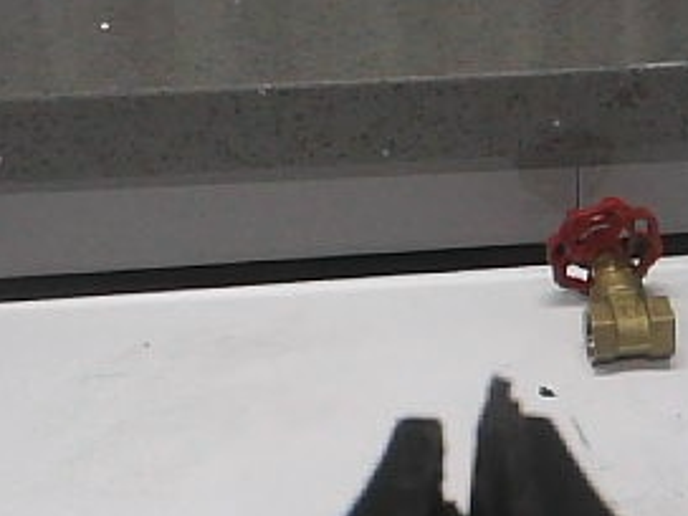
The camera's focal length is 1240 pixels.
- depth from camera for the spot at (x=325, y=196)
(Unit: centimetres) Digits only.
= 57.3
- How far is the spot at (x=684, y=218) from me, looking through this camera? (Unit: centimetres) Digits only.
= 57.9
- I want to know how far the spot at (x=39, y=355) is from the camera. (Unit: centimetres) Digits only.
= 53.9
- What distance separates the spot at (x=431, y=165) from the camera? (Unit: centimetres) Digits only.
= 56.5
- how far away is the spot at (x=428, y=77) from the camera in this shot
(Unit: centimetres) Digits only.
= 54.6
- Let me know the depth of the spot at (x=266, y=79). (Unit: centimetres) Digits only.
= 55.6
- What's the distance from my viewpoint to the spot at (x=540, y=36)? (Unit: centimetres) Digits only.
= 59.2
